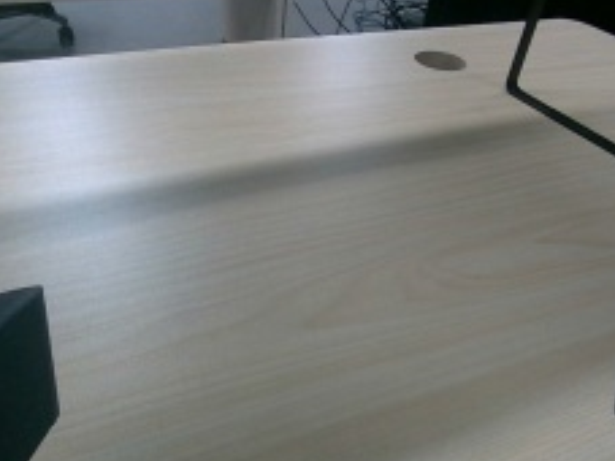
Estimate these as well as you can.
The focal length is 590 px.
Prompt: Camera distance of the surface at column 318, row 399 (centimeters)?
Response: 20.4 centimetres or so.

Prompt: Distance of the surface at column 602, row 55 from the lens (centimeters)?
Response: I'd estimate 53.8 centimetres.

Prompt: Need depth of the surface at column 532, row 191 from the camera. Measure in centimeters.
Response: 33.4 centimetres.

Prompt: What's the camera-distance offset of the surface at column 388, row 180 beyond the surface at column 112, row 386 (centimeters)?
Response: The surface at column 388, row 180 is farther by 12.9 centimetres.

